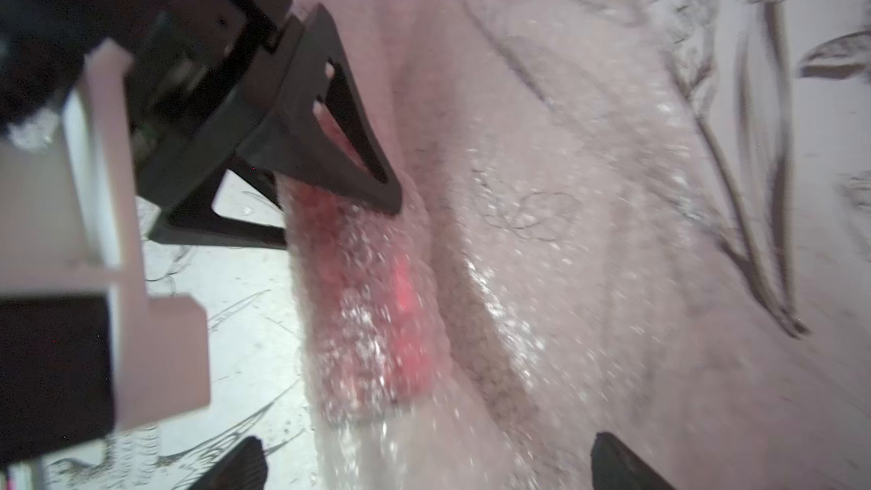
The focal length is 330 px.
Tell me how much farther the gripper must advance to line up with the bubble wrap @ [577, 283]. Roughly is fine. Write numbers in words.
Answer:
Eleven centimetres.
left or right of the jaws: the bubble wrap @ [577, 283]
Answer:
Right.
